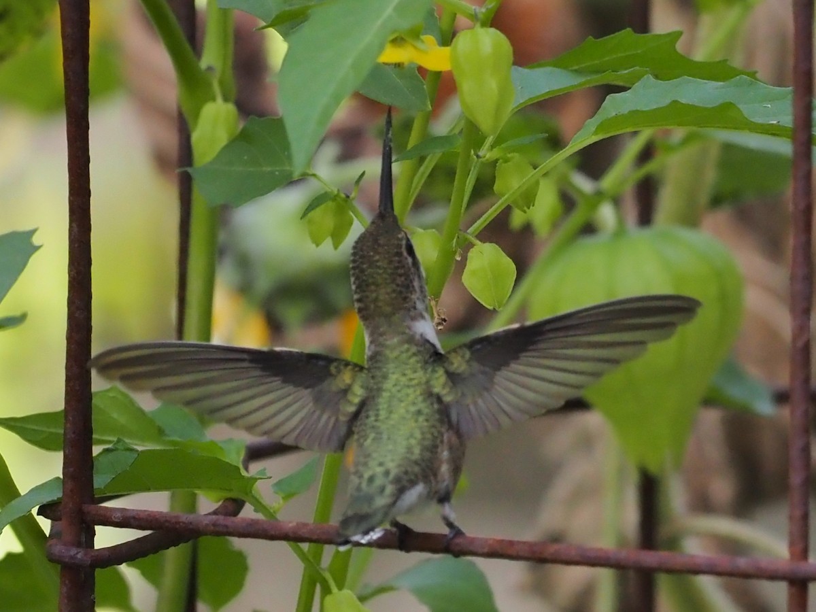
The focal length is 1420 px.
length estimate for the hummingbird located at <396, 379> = 103 millimetres
